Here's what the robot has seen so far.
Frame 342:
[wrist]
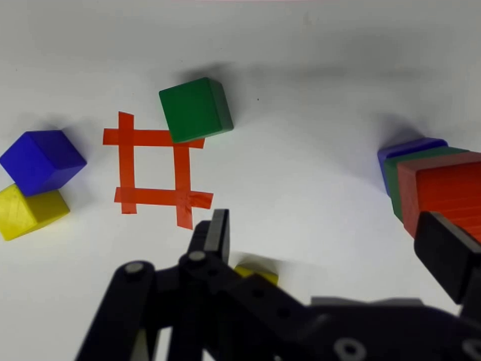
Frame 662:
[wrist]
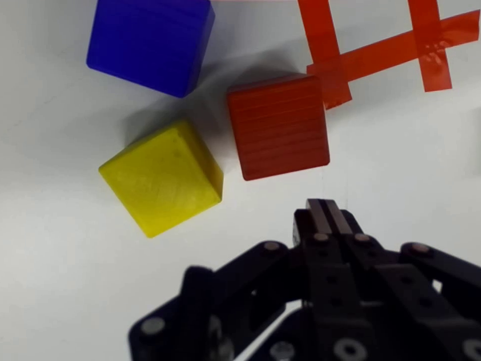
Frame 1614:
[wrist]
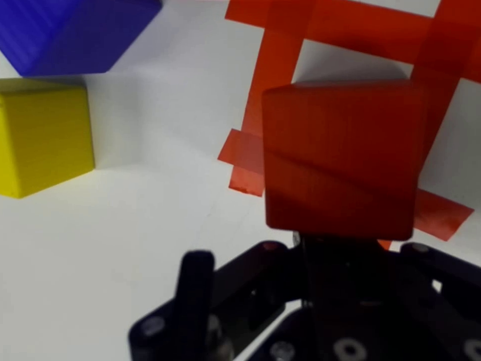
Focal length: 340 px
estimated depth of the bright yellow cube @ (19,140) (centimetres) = 15.9
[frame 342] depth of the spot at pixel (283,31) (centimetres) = 33.4
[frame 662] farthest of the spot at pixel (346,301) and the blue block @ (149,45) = blue block @ (149,45)
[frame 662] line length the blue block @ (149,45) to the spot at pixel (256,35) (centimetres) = 7.6
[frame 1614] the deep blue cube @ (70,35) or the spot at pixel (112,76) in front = deep blue cube @ (70,35)
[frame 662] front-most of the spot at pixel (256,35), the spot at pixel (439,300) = spot at pixel (439,300)
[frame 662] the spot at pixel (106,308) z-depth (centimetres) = 27.1
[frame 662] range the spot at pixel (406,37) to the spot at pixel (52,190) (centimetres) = 25.7
